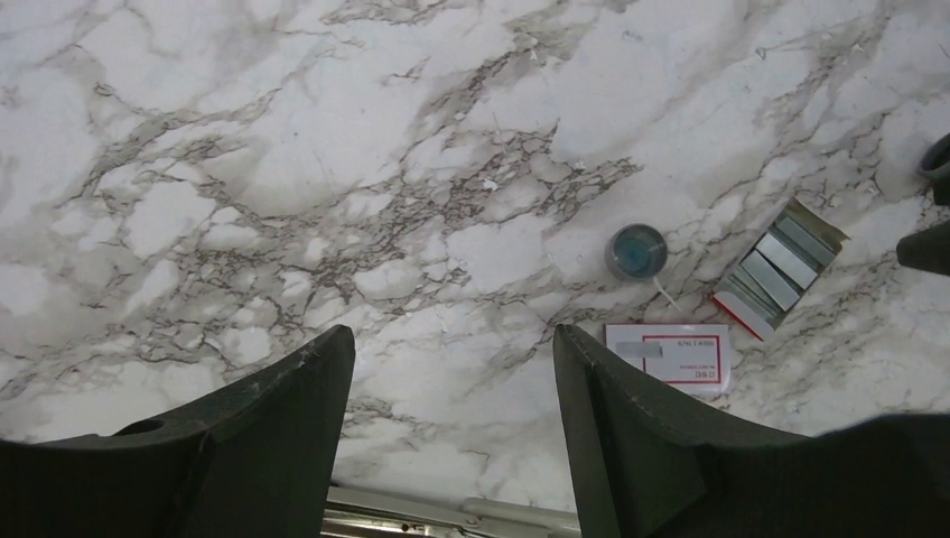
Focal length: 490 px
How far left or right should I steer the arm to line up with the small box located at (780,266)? 0.179 meters right
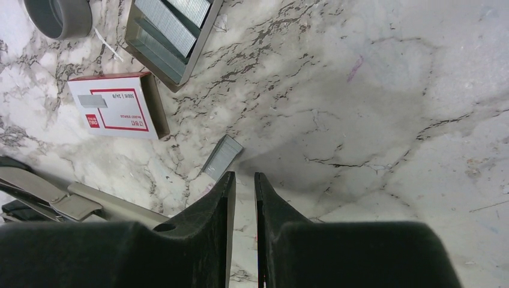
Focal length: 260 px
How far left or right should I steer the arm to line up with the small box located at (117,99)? 0.079 meters left
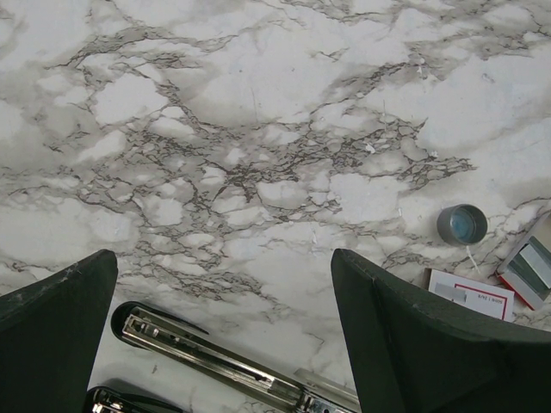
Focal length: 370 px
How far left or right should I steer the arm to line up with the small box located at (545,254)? 0.250 meters right
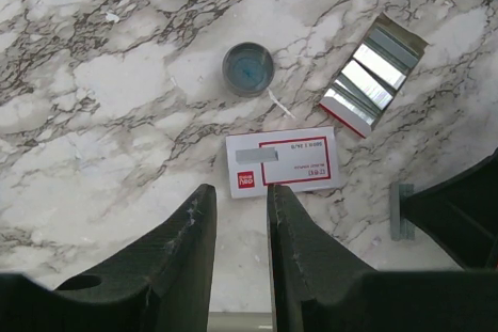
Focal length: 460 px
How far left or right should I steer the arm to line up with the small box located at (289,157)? 0.022 meters right
